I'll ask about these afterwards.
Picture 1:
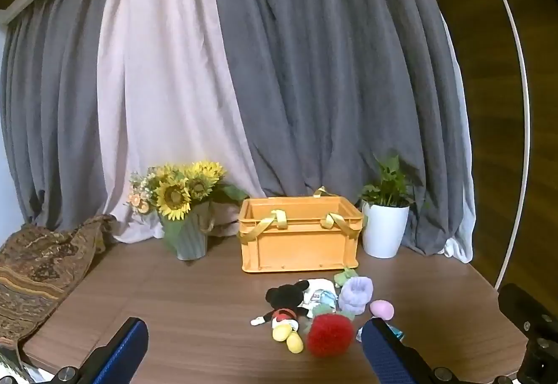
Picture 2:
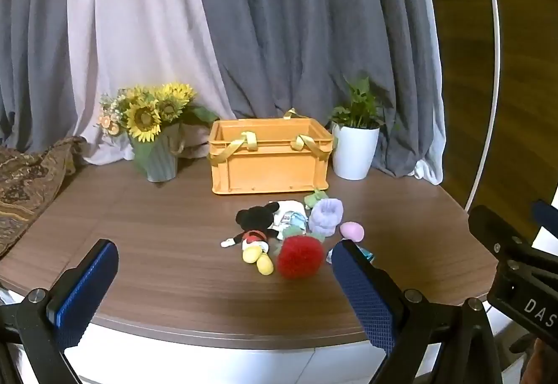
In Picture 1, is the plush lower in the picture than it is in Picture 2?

yes

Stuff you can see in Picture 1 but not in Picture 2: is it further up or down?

up

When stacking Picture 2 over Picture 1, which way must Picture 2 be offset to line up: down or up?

down

